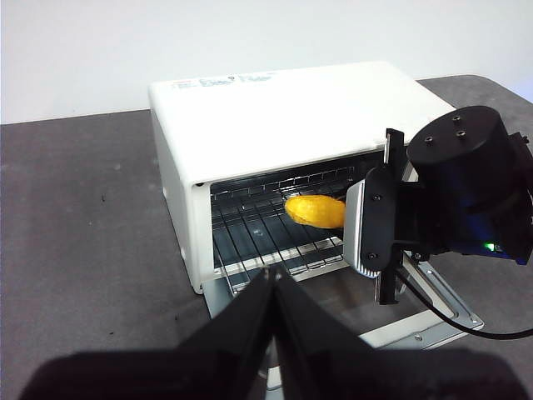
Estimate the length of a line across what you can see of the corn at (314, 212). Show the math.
Actual span ≈ 2.9 cm
Endpoints: (314, 195), (314, 227)
Apparent span = 227 - 195 = 32 px
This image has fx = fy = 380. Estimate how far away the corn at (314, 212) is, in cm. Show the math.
Depth = focal length × actual span / apparent span = 380 × 2.9 / 32 = 34.4 cm
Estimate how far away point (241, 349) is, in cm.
7.7
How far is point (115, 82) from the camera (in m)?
0.750
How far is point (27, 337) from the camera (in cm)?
42.2
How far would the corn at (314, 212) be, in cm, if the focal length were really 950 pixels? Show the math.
Depth = focal length × actual span / apparent span = 950 × 2.9 / 32 = 86.1 cm
